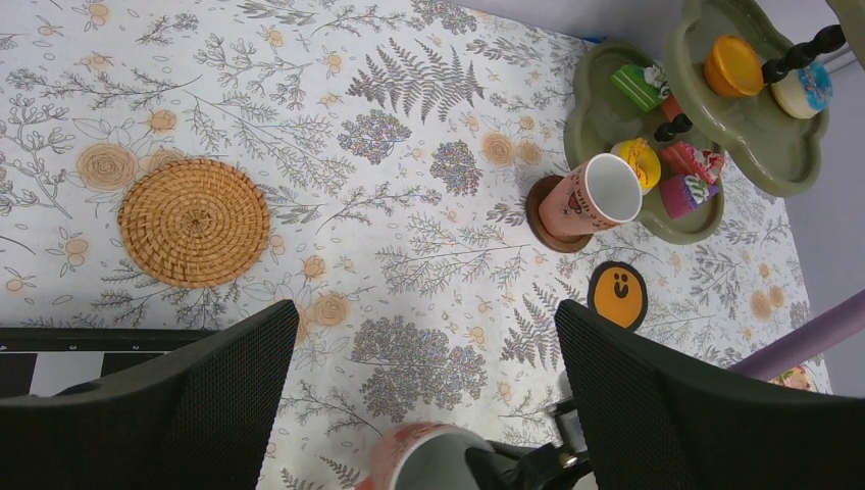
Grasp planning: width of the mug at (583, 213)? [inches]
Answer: Probably around 2.4 inches.
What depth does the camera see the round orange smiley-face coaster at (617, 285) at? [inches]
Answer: 19.8 inches, roughly.
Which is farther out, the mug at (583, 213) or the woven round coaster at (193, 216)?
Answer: Probably the mug.
